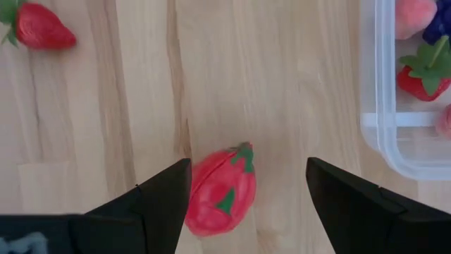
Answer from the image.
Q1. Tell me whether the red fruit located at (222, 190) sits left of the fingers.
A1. Yes

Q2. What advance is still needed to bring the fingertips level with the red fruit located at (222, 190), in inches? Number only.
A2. 1.0

